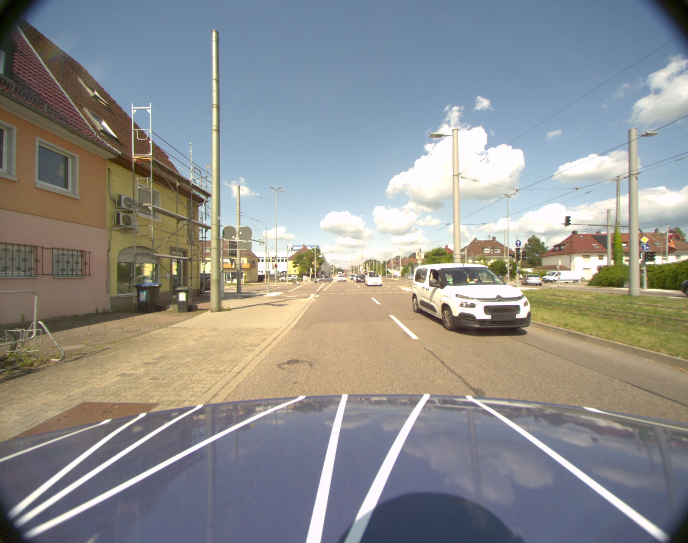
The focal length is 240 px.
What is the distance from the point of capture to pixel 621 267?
23.6 metres

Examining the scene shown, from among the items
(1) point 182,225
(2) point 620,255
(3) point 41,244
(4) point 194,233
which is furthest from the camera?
(2) point 620,255

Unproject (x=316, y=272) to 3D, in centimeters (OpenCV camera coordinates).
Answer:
(-741, -43, 6166)

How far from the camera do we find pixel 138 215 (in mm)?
11119

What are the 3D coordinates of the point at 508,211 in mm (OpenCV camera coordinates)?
(26185, -10041, 38739)

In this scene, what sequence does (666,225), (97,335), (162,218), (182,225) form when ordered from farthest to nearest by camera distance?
(666,225) → (182,225) → (162,218) → (97,335)

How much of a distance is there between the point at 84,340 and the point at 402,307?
33.1 feet

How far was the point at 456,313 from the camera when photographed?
6.08 metres

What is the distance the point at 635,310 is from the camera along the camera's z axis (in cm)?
895

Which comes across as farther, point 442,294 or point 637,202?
point 637,202

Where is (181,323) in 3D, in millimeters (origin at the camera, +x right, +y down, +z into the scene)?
(-5277, 1583, 7774)

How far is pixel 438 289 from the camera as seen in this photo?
6885 mm

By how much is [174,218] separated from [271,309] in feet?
21.0

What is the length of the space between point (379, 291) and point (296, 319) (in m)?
11.9

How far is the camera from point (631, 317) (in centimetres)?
768

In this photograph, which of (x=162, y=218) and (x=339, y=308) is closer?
(x=339, y=308)

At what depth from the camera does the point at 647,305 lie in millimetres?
10245

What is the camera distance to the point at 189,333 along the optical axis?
662 centimetres

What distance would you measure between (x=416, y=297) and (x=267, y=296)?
12841mm

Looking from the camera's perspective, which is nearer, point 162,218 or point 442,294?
point 442,294

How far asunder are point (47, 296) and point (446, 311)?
11.9 m

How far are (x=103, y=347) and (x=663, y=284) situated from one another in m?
34.3

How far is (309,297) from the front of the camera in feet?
54.2
